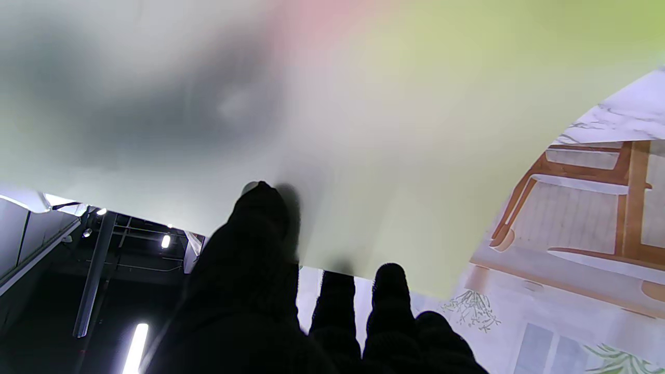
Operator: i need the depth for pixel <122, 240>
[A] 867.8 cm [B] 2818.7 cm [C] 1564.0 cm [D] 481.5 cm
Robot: D
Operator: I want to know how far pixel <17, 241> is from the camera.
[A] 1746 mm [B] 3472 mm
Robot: B
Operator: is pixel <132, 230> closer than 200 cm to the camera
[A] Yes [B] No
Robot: B
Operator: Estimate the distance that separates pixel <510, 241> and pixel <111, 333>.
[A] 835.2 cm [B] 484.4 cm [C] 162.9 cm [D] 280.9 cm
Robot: B
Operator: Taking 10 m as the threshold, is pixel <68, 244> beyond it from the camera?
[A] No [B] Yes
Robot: A
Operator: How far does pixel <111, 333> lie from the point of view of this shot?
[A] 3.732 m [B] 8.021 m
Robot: A
